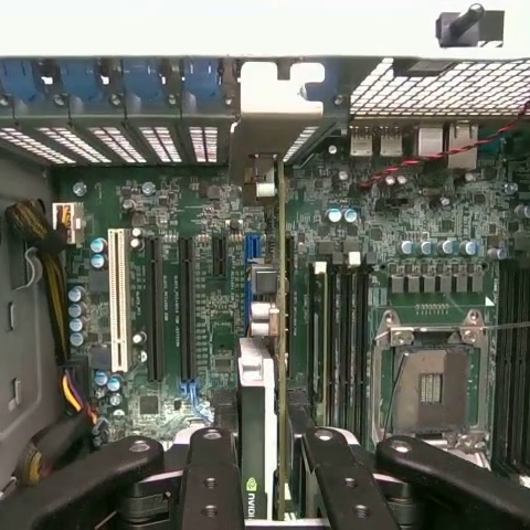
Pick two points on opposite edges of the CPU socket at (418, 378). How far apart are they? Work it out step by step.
Real size ≈ 7.7 cm
Opposite edges: (371, 378), (487, 378)
Apparent size = 487 − 371 = 116 px
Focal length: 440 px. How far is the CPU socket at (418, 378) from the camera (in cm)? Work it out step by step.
Distance = focal length × real size ÷ apparent size = 440 × 7.7 ÷ 116 = 29.2 cm
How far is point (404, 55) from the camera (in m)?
0.12
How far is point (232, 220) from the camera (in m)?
0.27
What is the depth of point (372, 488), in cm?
8.3
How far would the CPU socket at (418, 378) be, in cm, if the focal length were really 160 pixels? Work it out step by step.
Distance = focal length × real size ÷ apparent size = 160 × 7.7 ÷ 116 = 10.6 cm
